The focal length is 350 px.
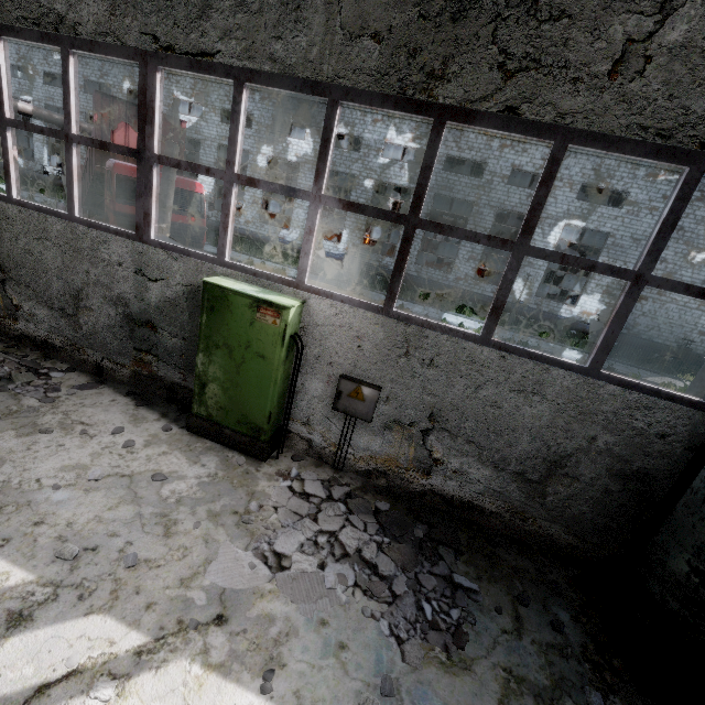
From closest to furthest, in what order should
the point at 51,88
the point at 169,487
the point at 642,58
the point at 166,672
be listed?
1. the point at 166,672
2. the point at 642,58
3. the point at 169,487
4. the point at 51,88

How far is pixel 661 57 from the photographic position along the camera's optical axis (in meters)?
3.35

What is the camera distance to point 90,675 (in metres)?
2.74

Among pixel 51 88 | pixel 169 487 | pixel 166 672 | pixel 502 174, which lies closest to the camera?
pixel 166 672

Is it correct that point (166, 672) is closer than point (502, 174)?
Yes

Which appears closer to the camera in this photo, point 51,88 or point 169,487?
point 169,487

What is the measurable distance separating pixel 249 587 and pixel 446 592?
223cm

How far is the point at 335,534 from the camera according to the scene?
438 centimetres

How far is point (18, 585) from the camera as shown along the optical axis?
10.4 feet

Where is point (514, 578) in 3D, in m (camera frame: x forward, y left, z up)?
(4.50, -2.07, -2.89)

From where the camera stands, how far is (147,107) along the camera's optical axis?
4871 mm

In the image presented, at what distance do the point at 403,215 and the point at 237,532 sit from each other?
433 cm

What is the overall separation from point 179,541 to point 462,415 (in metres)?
3.77

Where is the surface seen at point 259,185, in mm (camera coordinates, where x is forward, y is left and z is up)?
(4758, 1256, 2253)

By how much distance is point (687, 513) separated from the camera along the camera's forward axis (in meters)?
3.53

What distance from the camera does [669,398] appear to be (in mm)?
4164

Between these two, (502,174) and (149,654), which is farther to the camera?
(502,174)

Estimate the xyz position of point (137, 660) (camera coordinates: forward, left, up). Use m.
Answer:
(2.88, 1.76, -2.52)

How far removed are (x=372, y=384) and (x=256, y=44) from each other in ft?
14.7

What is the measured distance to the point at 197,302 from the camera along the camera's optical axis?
5.49 m

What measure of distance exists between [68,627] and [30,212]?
246 inches

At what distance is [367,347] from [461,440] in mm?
1856

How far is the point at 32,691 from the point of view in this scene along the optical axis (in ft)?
8.48
